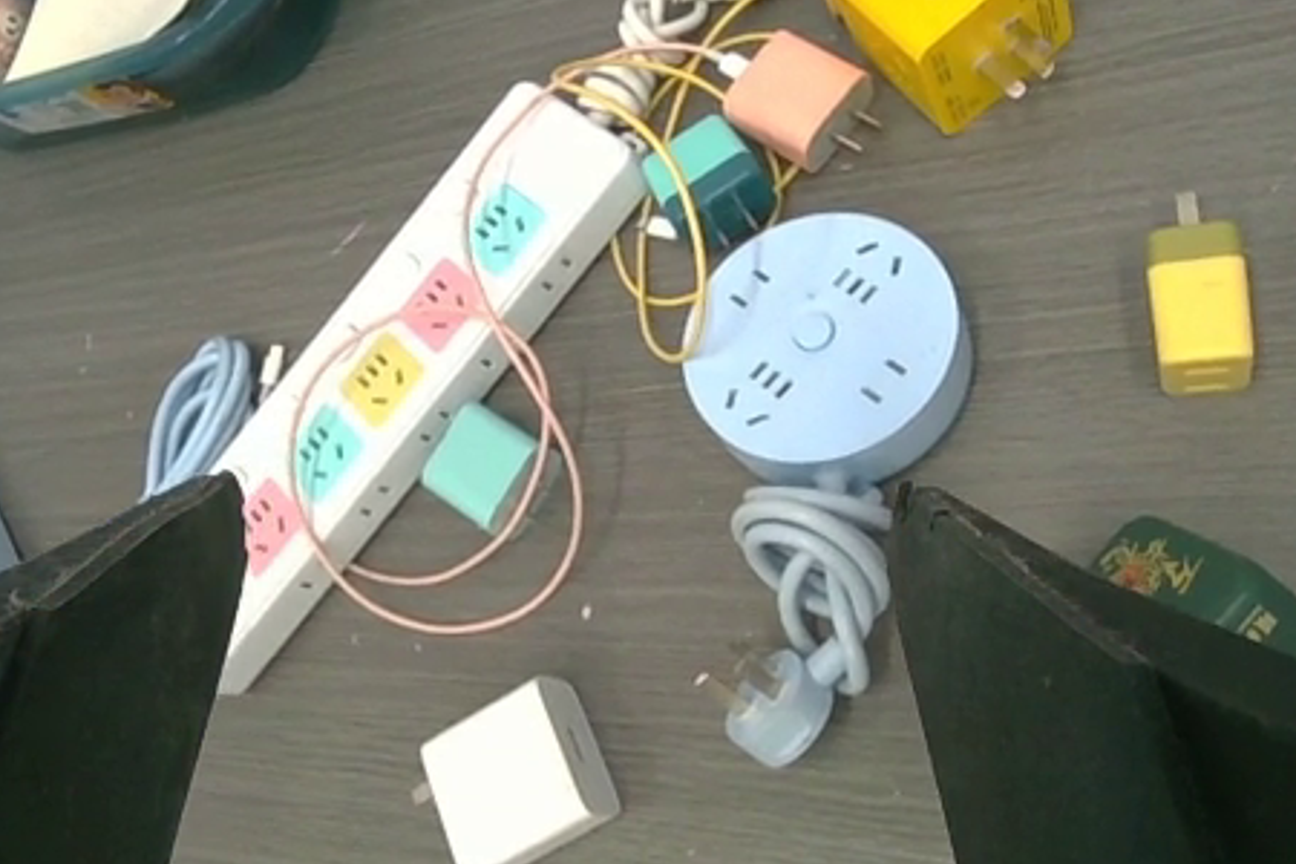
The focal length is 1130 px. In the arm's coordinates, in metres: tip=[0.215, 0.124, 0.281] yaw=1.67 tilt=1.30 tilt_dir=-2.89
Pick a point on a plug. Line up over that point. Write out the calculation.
Plug: pixel (799, 99)
Spot straight below the gripper: (963, 706)
Offset right in the image ≈ -0.028 m
Offset up in the image ≈ 0.226 m
Image right, in the arm's axes = (cos(yaw), sin(yaw)) = (cos(1.67), sin(1.67)) = (-0.099, 0.995)
Image up, in the arm's axes = (-sin(yaw), cos(yaw)) = (-0.995, -0.099)
Move = offset right × image right + offset up × image up = -0.028 × (-0.099, 0.995) + 0.226 × (-0.995, -0.099) = (-0.222, -0.050) m
Target = tip + move = (0.215, 0.124) + (-0.222, -0.050) = (-0.007, 0.074) m
Length of the move = √((-0.222)² + (-0.050)²) = 0.228 m
Lined up before moving (within 0.02 m)? 0.228 ≥ 0.02, so no
